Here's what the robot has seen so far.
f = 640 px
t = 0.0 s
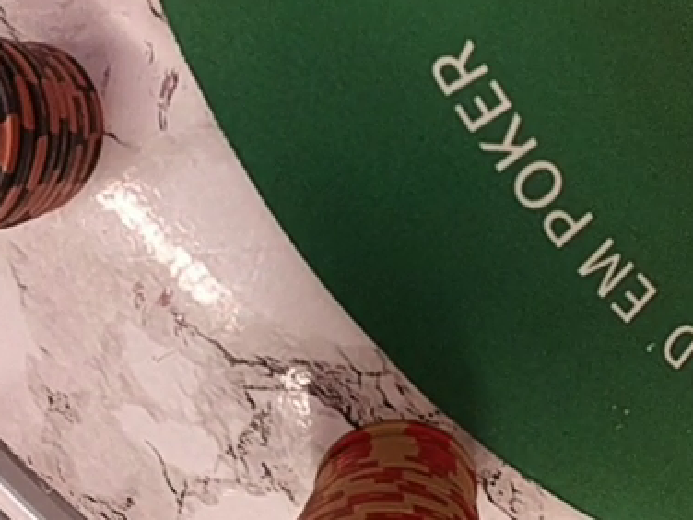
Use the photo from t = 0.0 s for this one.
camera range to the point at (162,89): 12.8 cm.
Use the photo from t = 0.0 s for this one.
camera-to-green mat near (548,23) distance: 12.0 cm.
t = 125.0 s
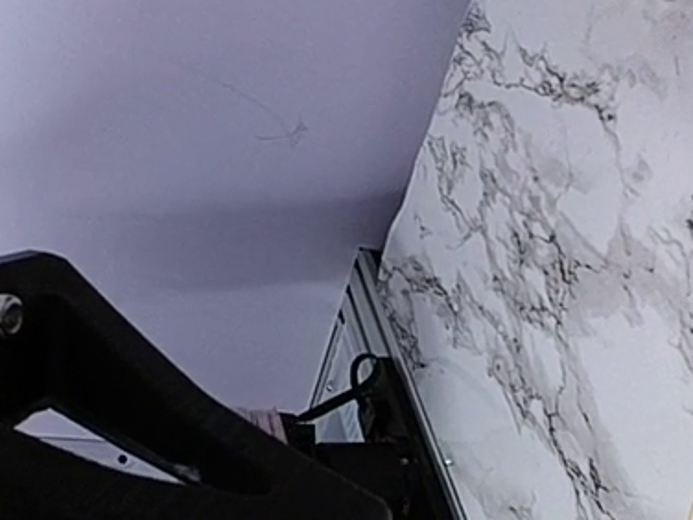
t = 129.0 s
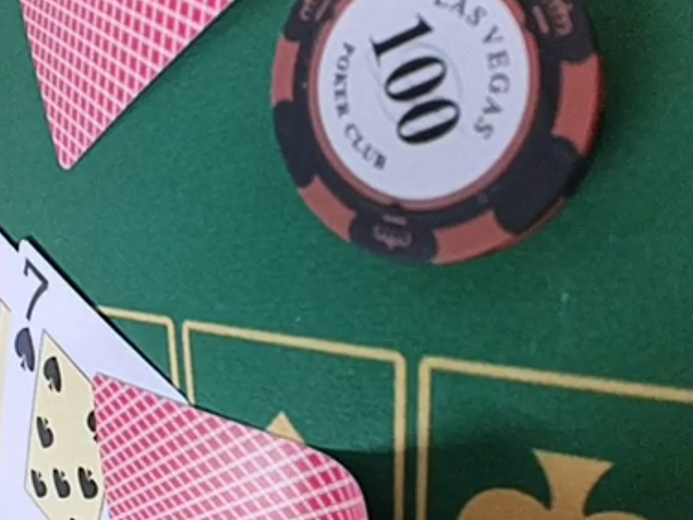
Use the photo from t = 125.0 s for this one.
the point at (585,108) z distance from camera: 28.1 cm.
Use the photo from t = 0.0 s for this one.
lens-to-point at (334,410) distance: 14.3 cm.
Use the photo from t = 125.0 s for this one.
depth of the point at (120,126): 45.4 cm.
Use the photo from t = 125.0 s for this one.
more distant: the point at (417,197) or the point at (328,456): The point at (417,197).
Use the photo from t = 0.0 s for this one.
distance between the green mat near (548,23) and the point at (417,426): 9.3 cm.
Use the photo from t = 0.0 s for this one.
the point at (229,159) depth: 13.1 cm.
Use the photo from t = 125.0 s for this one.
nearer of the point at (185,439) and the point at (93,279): The point at (185,439).
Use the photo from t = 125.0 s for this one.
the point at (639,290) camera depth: 23.7 cm.
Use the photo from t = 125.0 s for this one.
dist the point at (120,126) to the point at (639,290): 37.8 cm.
